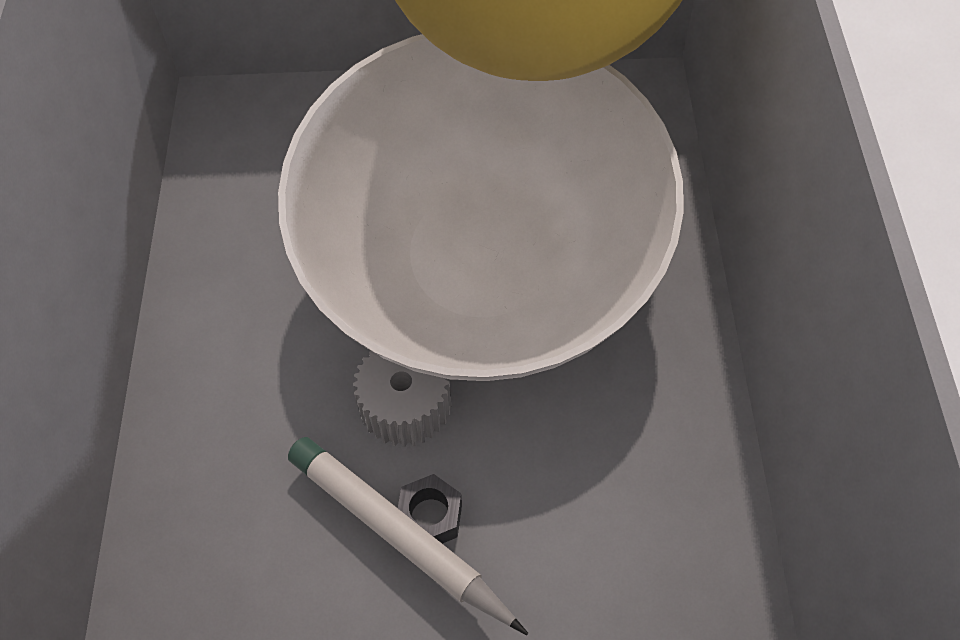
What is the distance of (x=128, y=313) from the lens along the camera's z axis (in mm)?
466

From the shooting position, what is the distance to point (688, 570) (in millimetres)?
412

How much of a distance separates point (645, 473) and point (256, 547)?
0.17 metres

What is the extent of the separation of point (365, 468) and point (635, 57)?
0.941ft

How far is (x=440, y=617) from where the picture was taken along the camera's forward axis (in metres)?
0.40

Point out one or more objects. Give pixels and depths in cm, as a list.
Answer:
- nut (438, 493): 42.1 cm
- marker (399, 530): 39.6 cm

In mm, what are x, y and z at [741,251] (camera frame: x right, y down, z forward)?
(121, -32, 456)

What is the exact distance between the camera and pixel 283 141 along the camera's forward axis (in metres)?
0.54

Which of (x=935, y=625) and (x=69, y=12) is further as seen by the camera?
(x=69, y=12)

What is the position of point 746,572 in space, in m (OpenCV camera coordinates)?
(0.111, 0.105, 0.411)

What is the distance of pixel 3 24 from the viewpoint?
1.154 feet

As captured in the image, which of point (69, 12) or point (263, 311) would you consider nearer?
point (69, 12)

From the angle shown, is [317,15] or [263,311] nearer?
[263,311]

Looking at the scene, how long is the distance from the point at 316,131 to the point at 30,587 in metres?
0.22

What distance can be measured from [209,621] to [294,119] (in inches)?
10.79

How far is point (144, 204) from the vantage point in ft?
1.62

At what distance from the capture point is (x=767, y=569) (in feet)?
1.35

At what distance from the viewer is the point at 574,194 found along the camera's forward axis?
476 mm
